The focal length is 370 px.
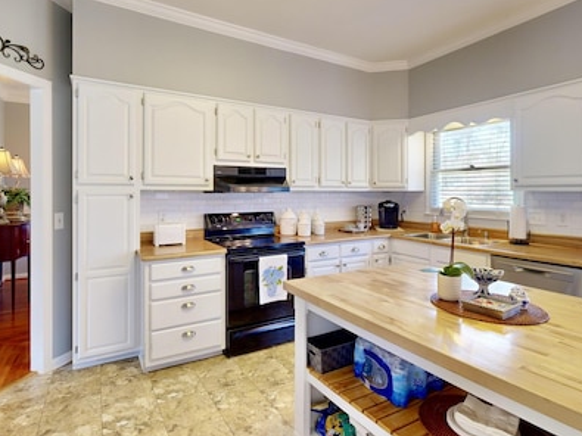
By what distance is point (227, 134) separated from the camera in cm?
333

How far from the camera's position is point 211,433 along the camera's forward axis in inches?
78.5

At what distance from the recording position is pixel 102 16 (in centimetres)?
281

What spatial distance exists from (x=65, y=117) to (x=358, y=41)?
279cm

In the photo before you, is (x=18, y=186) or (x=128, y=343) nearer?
(x=128, y=343)

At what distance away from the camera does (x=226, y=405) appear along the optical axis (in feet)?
7.43

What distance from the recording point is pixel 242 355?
9.83 ft

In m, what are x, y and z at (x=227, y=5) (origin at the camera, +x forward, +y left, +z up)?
(3.06, 0.52, 1.73)

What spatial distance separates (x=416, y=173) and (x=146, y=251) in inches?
120

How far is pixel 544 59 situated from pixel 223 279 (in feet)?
10.4

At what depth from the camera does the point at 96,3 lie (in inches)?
110

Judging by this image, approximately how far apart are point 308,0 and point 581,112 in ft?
7.37

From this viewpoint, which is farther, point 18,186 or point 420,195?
point 18,186

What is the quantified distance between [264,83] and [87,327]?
2653mm

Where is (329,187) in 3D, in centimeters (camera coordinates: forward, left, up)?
(401, -41, 32)

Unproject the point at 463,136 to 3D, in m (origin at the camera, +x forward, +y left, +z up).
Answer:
(4.05, -1.84, 0.87)

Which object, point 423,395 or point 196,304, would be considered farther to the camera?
point 196,304

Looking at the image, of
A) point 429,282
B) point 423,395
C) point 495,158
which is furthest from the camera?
point 495,158

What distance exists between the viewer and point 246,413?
2190mm

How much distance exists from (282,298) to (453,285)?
1.92m

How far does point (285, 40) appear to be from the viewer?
12.2 feet

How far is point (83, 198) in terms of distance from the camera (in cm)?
268

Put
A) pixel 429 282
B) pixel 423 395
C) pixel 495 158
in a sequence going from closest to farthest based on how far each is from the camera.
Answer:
1. pixel 423 395
2. pixel 429 282
3. pixel 495 158
